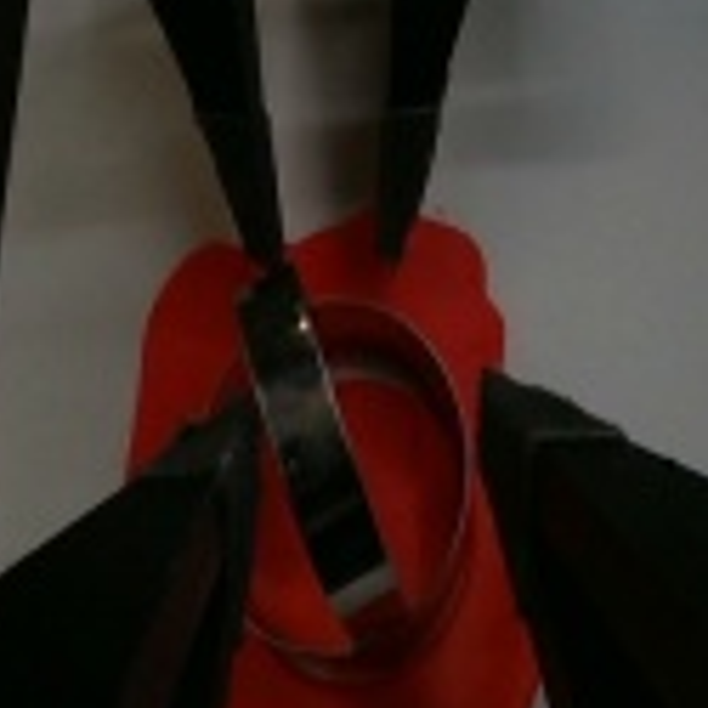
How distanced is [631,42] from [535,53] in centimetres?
2.6

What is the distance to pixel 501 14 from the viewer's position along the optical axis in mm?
253

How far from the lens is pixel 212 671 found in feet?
0.381

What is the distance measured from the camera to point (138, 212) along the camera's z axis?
0.822 ft

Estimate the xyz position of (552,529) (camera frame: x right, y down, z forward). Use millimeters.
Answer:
(25, 17, 115)

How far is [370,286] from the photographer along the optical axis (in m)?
0.228

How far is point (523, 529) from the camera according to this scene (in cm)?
12.6

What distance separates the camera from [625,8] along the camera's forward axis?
0.815 feet

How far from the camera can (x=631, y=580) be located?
0.301 ft

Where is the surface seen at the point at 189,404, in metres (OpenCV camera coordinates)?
(-0.042, 0.010, 0.227)

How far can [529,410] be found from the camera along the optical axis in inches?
4.99

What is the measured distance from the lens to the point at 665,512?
97 millimetres

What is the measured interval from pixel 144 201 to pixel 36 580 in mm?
173

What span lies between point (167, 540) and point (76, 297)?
0.163 m

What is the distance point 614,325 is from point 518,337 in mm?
24

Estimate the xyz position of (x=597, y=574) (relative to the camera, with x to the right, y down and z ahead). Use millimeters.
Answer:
(27, 19, 101)

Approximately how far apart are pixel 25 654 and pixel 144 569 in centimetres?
1.6
